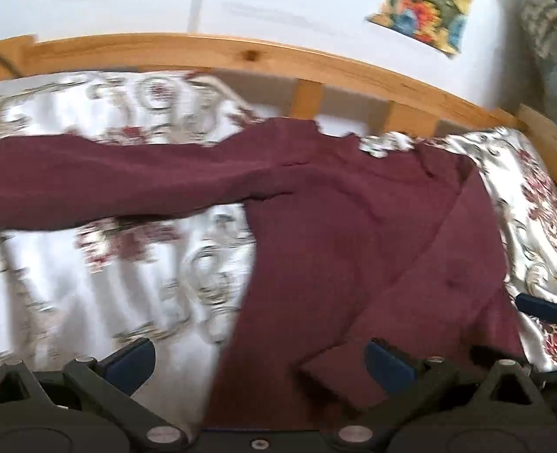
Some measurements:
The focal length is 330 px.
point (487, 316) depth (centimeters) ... 32
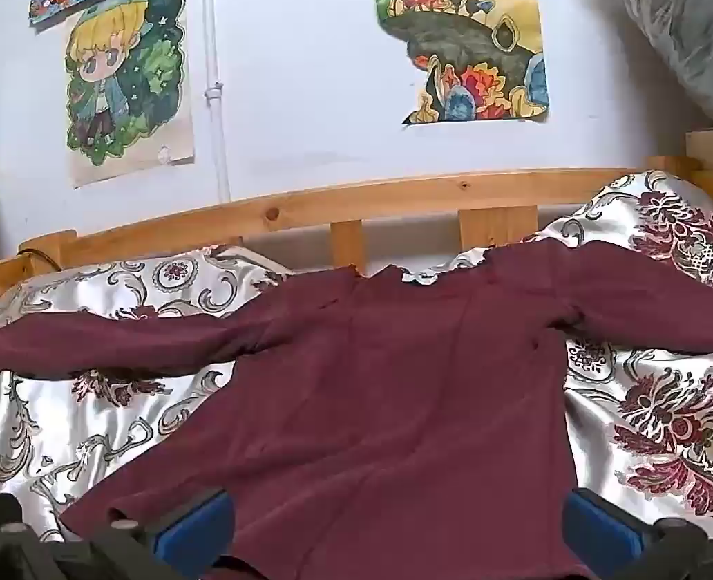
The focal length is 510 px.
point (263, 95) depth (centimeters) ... 80
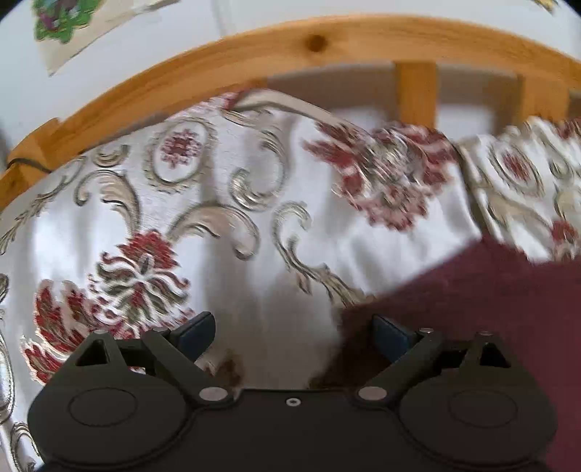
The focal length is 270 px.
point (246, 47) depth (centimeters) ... 21
